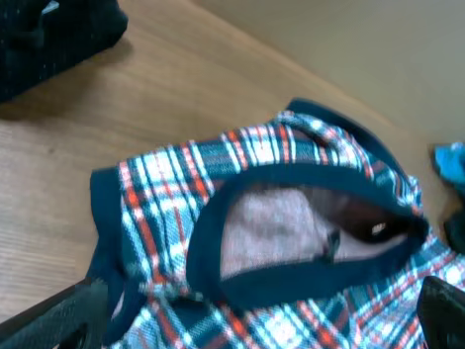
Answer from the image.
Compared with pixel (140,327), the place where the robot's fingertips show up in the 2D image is higher.
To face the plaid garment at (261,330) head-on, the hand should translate 0.002 metres to the left and 0.096 metres down.
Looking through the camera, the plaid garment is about 0.194 metres away.
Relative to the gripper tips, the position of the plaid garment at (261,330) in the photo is lower.
